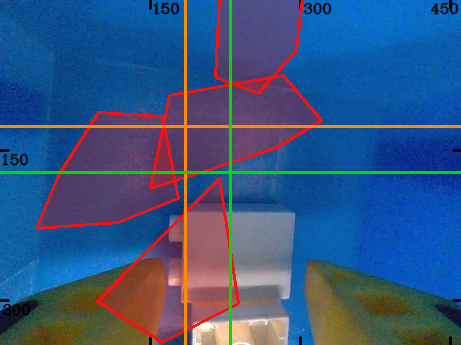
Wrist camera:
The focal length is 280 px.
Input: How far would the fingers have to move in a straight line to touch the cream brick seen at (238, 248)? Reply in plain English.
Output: 0.4 inches away.
